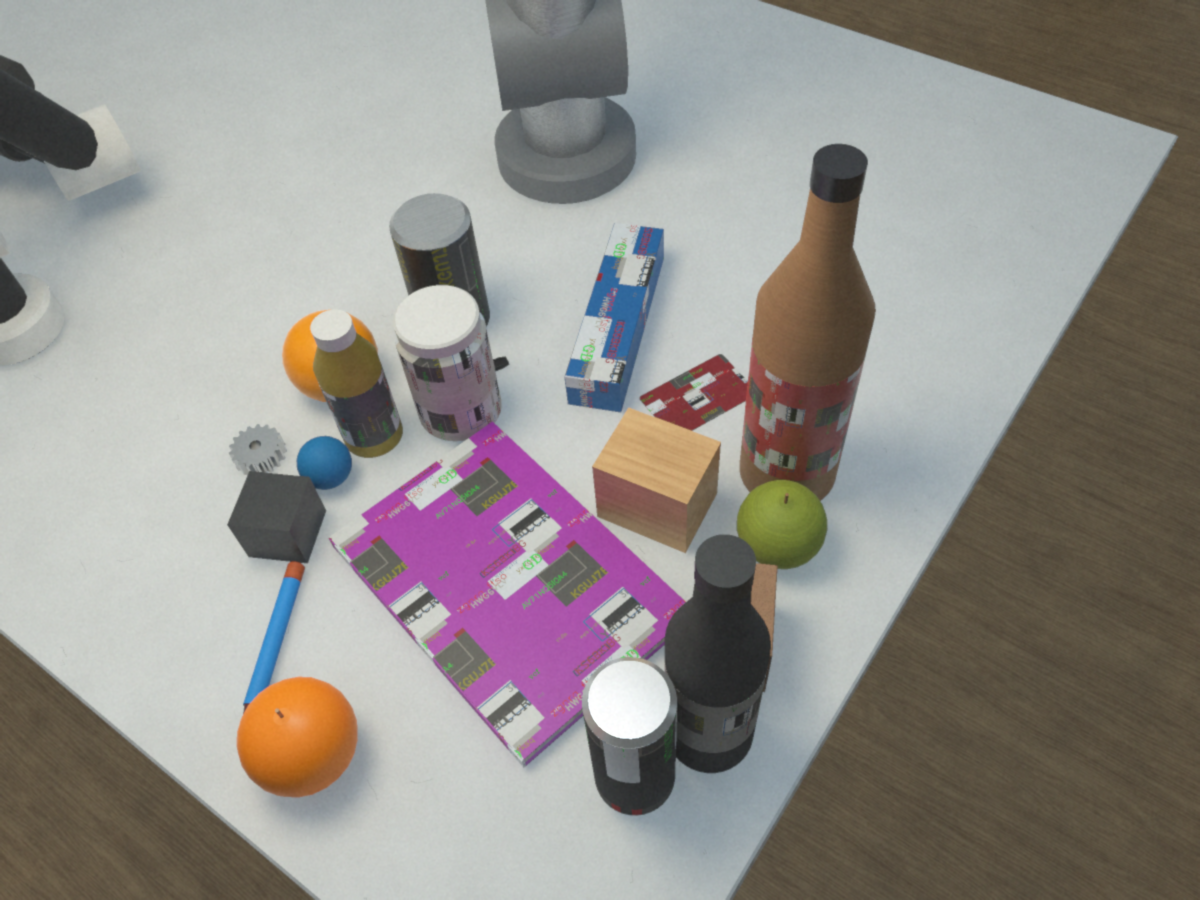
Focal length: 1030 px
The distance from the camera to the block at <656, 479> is 72.9 centimetres.
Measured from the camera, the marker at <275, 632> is 73.7 centimetres away.
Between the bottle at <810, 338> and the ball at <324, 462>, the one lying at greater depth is the ball.
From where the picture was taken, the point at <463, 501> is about 79.3 centimetres away.
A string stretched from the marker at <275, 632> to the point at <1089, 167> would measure 85.8 centimetres.
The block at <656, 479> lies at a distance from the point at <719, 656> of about 20.4 centimetres.
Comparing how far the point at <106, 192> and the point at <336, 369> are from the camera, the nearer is the point at <336, 369>.
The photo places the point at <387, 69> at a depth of 115.2 centimetres.
